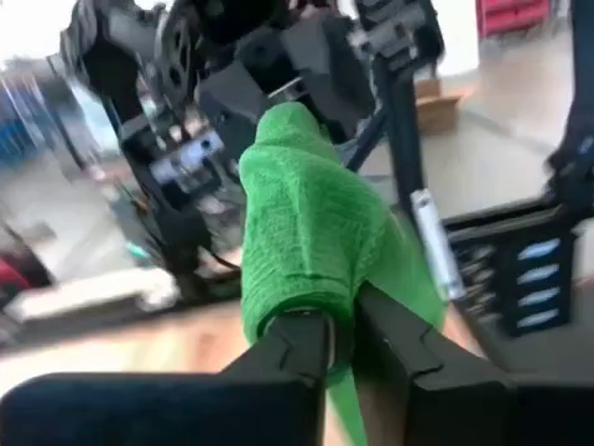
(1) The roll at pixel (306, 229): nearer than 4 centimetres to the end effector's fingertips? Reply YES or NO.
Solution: YES.
